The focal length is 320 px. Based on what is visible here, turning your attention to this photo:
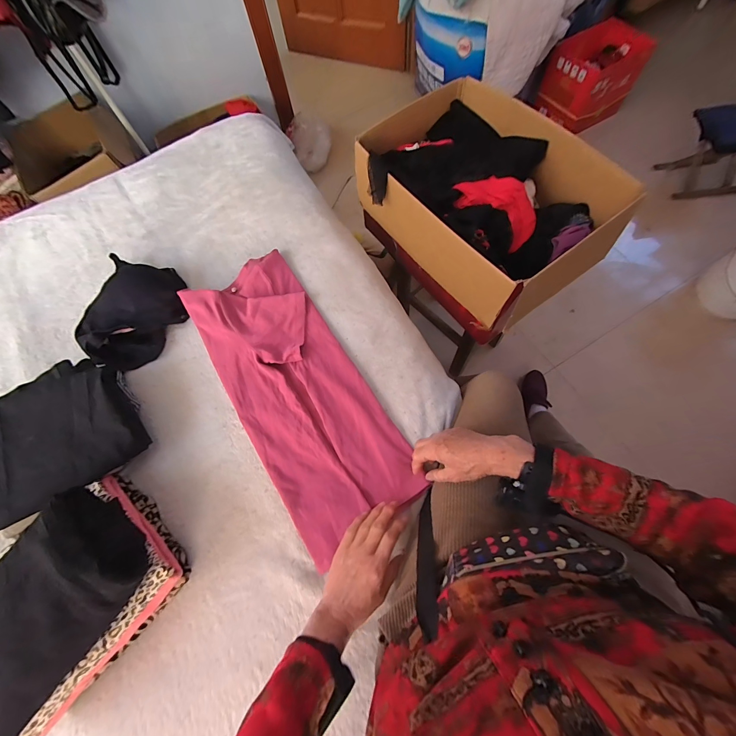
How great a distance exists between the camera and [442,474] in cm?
45.0

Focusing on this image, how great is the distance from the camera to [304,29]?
171.1cm

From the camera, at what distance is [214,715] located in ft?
1.37

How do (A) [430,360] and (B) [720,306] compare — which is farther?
(B) [720,306]

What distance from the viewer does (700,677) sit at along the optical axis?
18.2cm

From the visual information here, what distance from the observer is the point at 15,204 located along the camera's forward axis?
99.2 centimetres

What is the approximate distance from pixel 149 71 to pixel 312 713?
1.82m

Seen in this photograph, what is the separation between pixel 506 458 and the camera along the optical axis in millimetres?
384

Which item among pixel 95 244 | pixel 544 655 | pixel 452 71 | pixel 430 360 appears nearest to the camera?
pixel 544 655

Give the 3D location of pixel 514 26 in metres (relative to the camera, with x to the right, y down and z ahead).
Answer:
(0.531, -1.241, 1.148)

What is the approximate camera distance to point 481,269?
0.55m

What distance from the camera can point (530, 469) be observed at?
36.7 centimetres

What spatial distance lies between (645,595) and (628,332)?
1251 mm

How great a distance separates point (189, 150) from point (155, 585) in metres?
0.89

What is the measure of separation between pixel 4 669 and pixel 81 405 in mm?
312

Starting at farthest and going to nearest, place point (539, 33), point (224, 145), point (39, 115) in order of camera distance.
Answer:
point (539, 33)
point (39, 115)
point (224, 145)

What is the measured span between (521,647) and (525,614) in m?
0.05

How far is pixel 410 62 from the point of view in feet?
5.46

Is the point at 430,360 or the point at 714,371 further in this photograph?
the point at 714,371

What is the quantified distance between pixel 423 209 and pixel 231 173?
47.6 cm

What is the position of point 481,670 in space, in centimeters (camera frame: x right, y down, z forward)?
(8.1, 21.7, 22.7)

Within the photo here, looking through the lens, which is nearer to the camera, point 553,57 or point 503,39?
point 503,39

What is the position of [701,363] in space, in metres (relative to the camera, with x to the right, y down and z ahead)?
(1.222, -0.015, 1.160)
